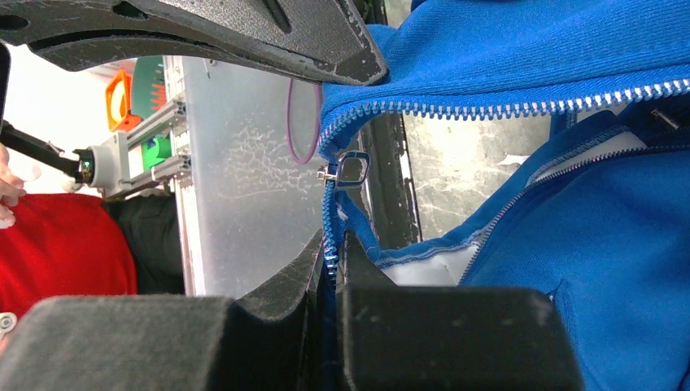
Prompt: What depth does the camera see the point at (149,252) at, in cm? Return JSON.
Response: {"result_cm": 91.1}

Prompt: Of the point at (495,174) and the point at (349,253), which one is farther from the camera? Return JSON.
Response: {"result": "point at (495,174)"}

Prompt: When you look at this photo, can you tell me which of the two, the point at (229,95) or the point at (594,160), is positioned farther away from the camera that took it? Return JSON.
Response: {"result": "point at (229,95)"}

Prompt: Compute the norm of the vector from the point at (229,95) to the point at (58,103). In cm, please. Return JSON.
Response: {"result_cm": 210.7}

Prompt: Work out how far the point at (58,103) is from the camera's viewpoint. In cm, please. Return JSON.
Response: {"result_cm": 207.6}

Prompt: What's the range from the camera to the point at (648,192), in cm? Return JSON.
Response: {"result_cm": 25.8}

